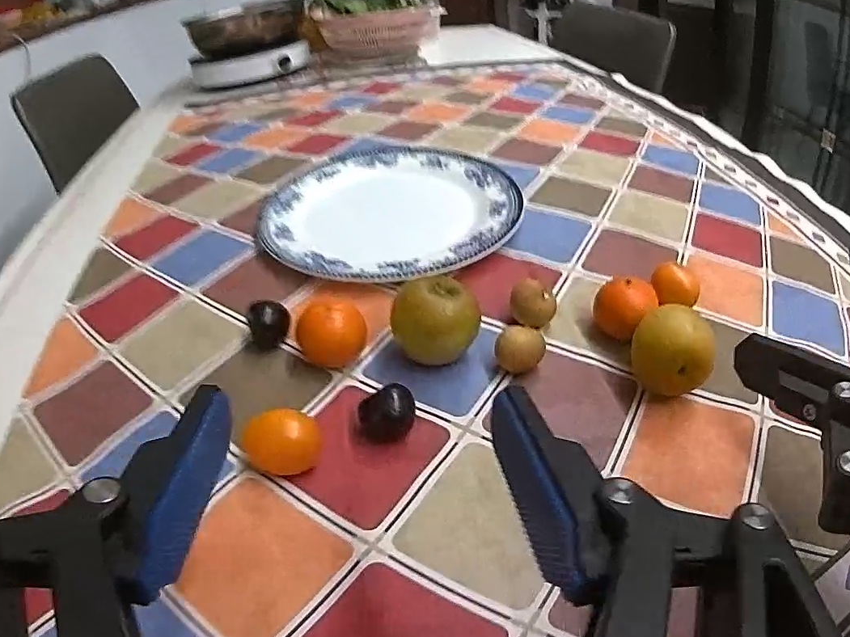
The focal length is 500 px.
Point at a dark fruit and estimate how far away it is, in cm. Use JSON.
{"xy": [386, 415], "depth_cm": 22.6}
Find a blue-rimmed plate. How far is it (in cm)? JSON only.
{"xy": [381, 215], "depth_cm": 41.3}
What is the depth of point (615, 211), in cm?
38.5
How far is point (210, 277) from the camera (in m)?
0.370
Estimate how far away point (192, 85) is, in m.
0.994
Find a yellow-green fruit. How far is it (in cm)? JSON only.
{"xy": [673, 346], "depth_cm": 20.8}
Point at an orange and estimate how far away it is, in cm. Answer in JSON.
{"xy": [623, 302], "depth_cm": 25.2}
